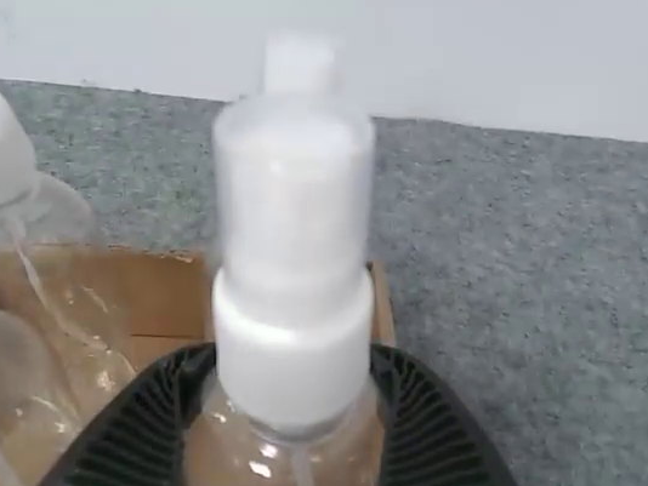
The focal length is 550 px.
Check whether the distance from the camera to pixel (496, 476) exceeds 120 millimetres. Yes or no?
No.
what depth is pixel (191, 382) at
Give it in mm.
Roughly 112 millimetres from the viewpoint.
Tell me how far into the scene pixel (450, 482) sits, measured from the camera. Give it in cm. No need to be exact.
Its depth is about 9 centimetres.
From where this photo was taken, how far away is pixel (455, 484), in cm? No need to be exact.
Somewhere near 9 centimetres.
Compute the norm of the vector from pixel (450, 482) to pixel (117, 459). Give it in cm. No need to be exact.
They're about 5 centimetres apart.
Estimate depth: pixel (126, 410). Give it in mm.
99 millimetres, roughly.
